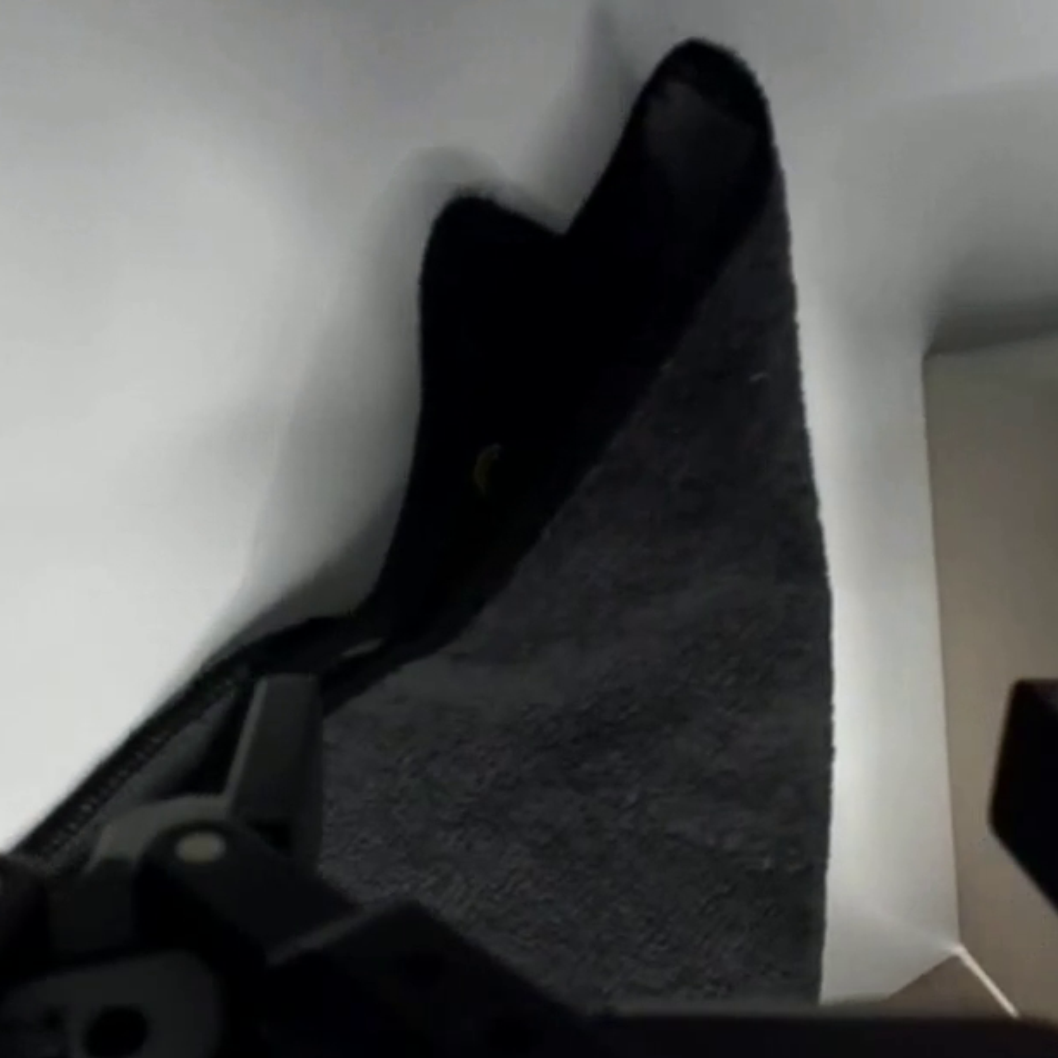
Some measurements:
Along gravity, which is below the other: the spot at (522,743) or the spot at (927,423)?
the spot at (927,423)
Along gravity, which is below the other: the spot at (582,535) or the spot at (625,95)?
the spot at (625,95)
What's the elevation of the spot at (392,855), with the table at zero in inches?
roughly 0.9 inches
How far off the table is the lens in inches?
roughly 9.4 inches
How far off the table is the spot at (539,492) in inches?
roughly 1.4 inches
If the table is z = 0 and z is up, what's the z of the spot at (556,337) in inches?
roughly 0.7 inches
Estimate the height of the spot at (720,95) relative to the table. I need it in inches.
roughly 0.7 inches
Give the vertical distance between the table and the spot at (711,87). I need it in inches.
roughly 0.7 inches
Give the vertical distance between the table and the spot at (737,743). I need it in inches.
roughly 1.1 inches
